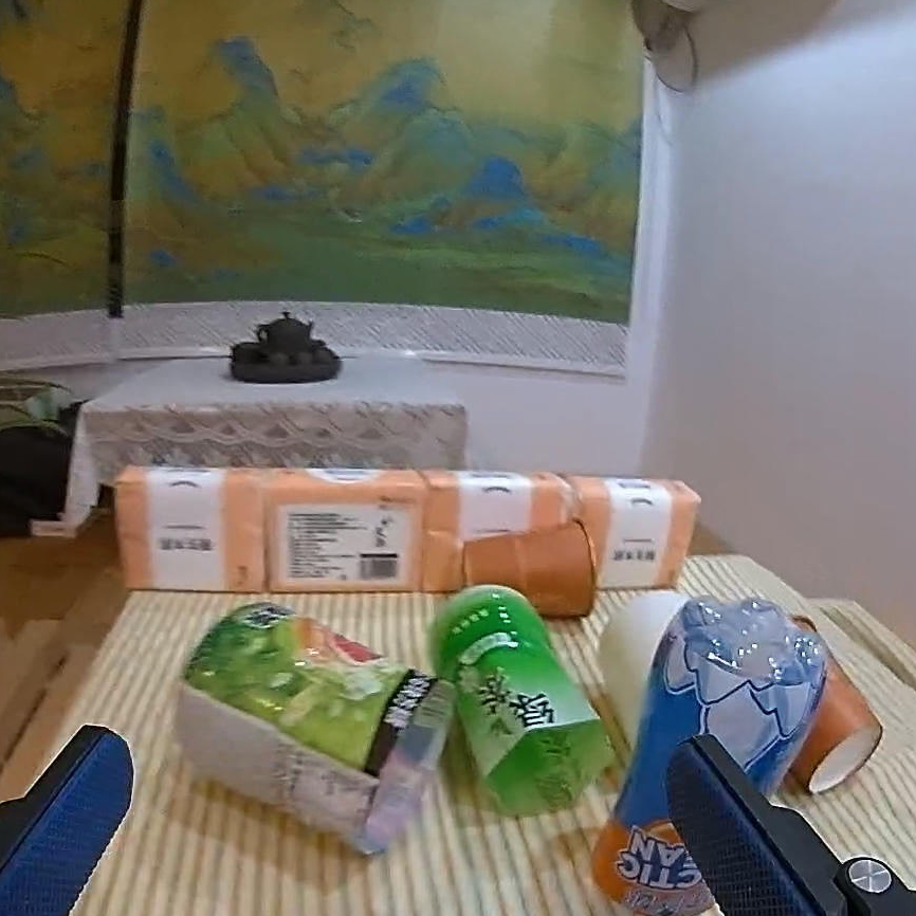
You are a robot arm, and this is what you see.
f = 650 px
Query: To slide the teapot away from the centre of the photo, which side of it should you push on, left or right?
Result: right
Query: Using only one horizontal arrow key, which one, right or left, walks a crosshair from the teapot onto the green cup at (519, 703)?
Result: right
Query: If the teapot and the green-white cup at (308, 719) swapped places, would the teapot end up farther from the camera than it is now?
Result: no
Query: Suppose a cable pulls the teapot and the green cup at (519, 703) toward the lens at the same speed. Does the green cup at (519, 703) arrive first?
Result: yes
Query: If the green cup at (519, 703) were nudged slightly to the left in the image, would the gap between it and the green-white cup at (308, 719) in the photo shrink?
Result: yes
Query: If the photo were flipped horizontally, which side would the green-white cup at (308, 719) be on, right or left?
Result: right
